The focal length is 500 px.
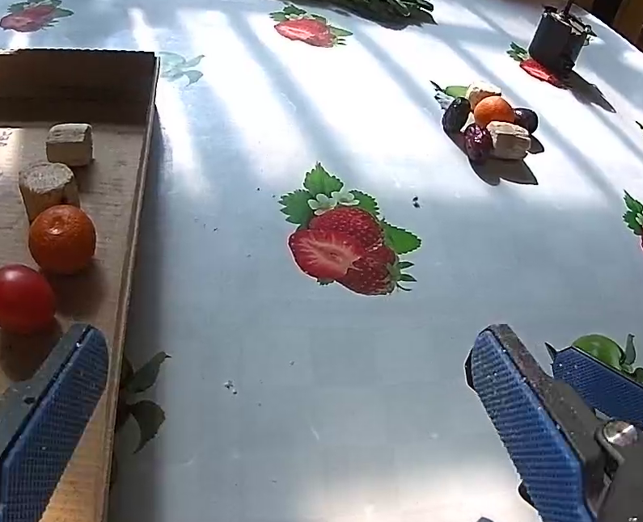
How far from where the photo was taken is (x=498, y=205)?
0.318 meters

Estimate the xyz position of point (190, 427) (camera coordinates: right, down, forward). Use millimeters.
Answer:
(-52, 69, 191)

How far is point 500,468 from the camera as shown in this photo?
20.4 centimetres

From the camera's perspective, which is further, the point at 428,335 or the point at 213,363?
the point at 428,335

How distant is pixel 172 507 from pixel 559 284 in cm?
24.4

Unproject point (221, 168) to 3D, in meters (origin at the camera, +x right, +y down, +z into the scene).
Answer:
(-0.059, -0.054, 0.288)

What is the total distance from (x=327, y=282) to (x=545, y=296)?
132 mm

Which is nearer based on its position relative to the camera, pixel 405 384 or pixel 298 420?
pixel 298 420

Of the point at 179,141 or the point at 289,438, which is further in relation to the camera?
the point at 179,141

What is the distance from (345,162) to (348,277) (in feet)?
0.300

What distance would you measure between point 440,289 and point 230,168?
140mm

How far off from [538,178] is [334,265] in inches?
7.55

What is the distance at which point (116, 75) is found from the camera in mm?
291

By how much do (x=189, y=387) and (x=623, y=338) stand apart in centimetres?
24.8

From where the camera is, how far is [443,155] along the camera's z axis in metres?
0.339

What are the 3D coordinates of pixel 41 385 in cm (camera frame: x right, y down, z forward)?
(-5.4, 2.6, 8.5)

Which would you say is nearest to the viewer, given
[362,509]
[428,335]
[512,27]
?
[362,509]

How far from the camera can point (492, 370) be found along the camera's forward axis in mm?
107

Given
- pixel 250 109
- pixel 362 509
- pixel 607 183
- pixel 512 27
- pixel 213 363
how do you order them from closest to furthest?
1. pixel 362 509
2. pixel 213 363
3. pixel 250 109
4. pixel 607 183
5. pixel 512 27

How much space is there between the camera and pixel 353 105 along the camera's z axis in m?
0.356

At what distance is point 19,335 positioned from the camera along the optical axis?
0.627ft

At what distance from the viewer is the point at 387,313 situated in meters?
0.247

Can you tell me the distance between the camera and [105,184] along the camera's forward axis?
258mm
